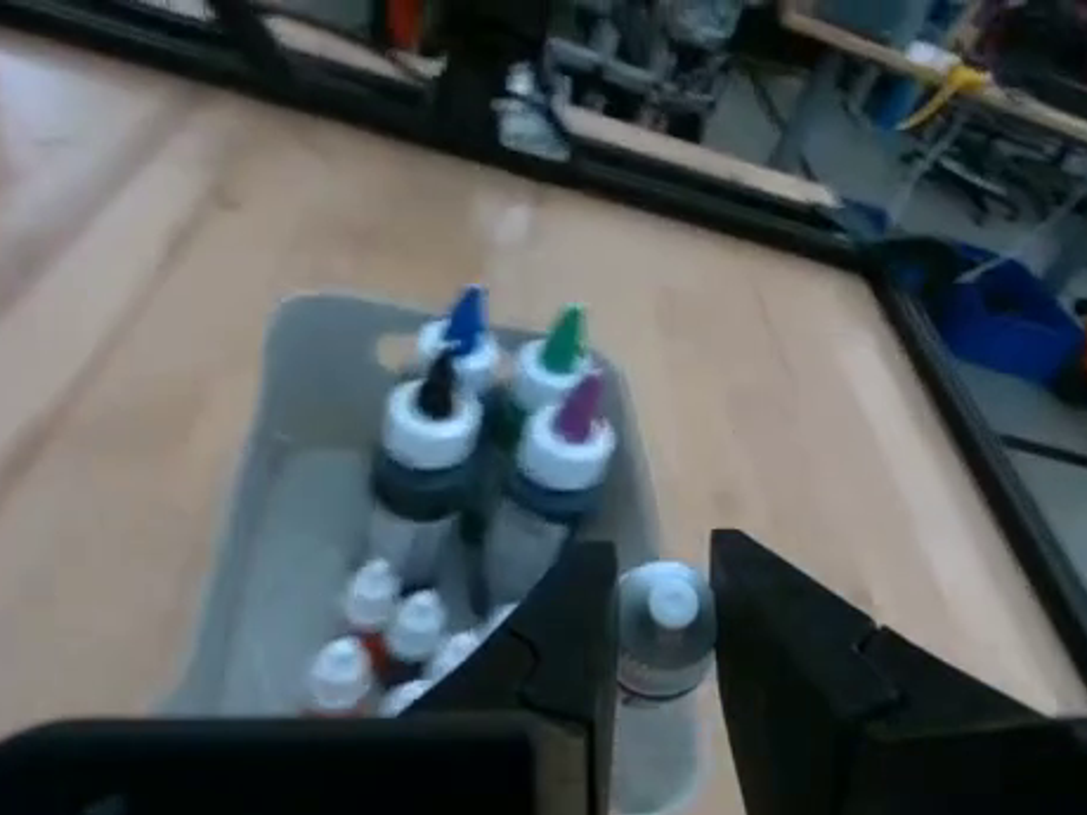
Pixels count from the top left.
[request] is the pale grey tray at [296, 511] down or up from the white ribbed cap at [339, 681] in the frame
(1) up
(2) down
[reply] (1) up
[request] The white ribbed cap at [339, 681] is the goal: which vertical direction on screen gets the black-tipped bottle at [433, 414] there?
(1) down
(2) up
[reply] (1) down
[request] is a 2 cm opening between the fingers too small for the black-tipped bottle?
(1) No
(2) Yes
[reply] (2) Yes
